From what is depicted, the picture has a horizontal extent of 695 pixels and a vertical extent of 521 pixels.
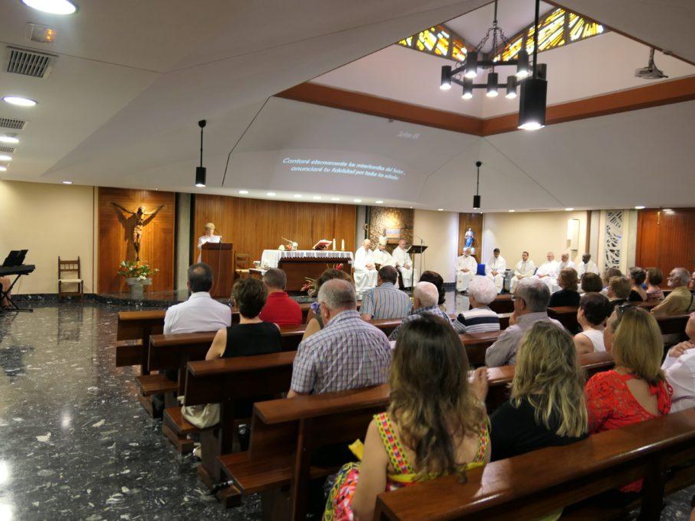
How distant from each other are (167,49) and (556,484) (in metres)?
2.37

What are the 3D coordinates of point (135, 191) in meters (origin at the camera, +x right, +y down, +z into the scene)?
(-4.31, -1.40, 10.08)

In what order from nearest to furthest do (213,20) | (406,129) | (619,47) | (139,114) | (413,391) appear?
(413,391)
(213,20)
(139,114)
(619,47)
(406,129)

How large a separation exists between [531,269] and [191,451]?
35.1ft

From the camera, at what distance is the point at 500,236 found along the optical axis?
1463 cm

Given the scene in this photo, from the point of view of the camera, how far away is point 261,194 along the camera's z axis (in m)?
10.7

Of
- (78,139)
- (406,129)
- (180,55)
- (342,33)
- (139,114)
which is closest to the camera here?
(180,55)

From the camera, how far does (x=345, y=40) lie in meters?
3.06

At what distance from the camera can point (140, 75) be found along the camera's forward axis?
2.76m

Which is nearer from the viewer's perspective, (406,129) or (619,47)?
(619,47)

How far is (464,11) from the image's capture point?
3648mm

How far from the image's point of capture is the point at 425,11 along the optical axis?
3067 millimetres

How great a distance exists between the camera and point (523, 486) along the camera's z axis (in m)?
1.30

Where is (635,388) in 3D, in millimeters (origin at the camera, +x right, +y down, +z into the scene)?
(1147, 510, 1988)

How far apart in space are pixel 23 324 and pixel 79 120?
4336 millimetres

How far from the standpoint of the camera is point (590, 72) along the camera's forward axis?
7696 mm

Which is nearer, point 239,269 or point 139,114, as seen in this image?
point 139,114

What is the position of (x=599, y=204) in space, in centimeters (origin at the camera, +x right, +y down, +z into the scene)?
(488, -110, 969)

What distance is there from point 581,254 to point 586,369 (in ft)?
35.0

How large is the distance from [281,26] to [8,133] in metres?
3.54

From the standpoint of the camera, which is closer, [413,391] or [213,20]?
[413,391]

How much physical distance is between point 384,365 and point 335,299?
386 mm

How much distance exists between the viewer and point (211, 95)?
3823mm
